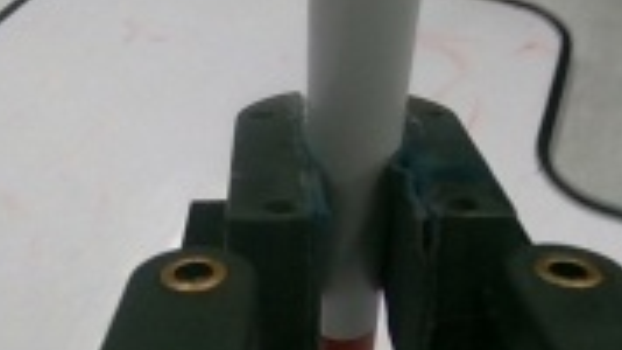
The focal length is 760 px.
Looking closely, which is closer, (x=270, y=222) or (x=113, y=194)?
(x=270, y=222)

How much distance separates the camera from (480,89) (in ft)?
0.70

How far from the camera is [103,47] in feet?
0.72

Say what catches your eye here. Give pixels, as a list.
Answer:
- marker (368,54)

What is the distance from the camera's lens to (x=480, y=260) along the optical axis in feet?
0.26

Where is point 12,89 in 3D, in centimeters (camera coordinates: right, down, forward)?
(-8.0, -2.3, 20.2)

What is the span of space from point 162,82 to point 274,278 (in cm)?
13.9

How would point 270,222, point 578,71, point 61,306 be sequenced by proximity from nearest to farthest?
1. point 270,222
2. point 61,306
3. point 578,71

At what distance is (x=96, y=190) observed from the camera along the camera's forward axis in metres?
0.18

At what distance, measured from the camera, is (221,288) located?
71 millimetres

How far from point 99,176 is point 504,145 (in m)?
0.10

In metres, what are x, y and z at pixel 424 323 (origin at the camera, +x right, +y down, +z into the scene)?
(0.012, 0.016, 0.080)

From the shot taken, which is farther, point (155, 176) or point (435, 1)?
point (435, 1)

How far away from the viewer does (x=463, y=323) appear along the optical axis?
0.08m

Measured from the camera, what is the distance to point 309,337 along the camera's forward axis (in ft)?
0.26

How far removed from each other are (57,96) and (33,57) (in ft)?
0.06

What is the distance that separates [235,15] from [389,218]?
0.506ft

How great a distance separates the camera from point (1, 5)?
0.772 ft
